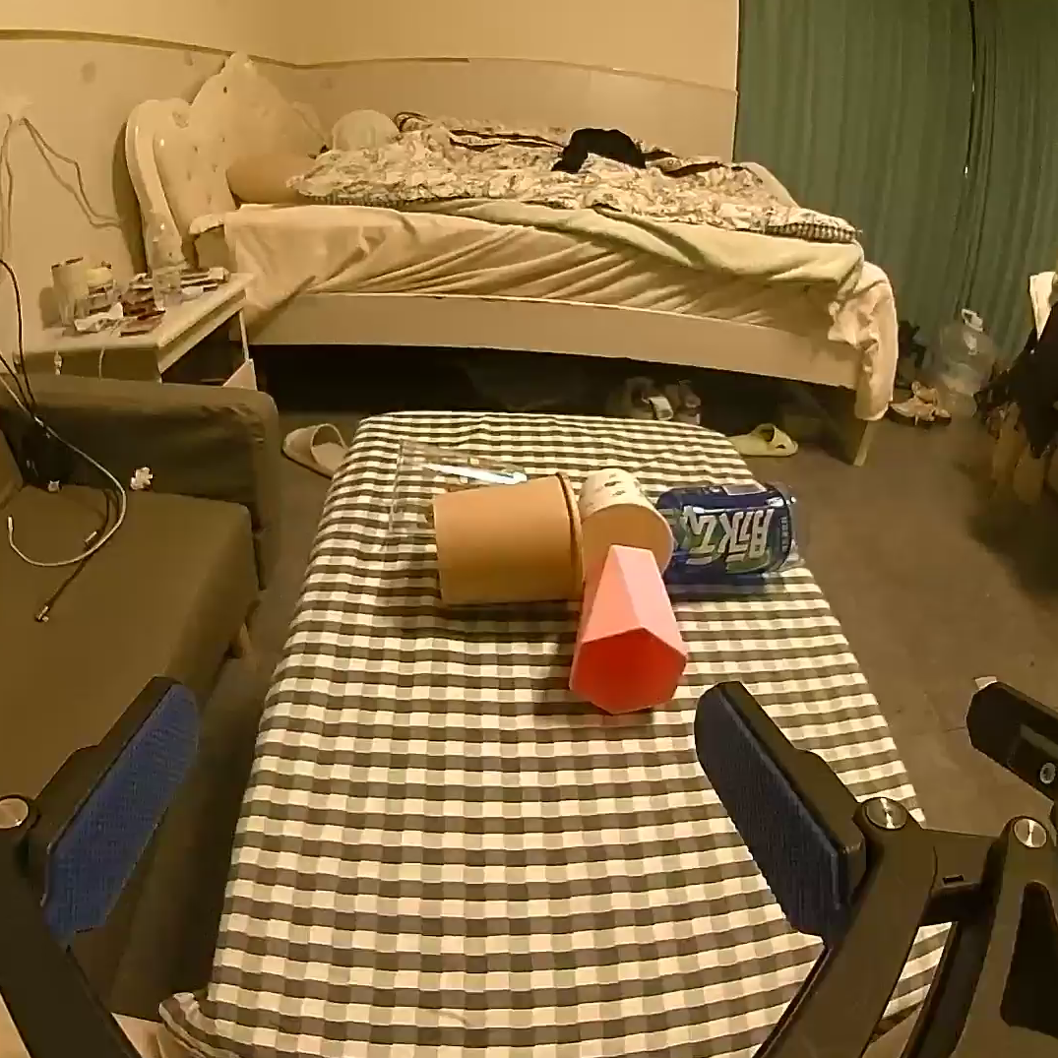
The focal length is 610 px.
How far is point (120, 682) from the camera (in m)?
0.589
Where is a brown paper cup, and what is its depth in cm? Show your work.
Position in the image: (503, 542)
Edge pixels: (437, 548), (576, 536)
Span in pixels = √((576 − 437)² + (548 − 536)²) = 140 px
True span ≈ 8.4 cm
Depth = focal length × true span ÷ span in pixels = 610 × 8.4 ÷ 140 = 36.6 cm
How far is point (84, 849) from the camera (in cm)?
6.7
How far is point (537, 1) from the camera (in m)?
2.038
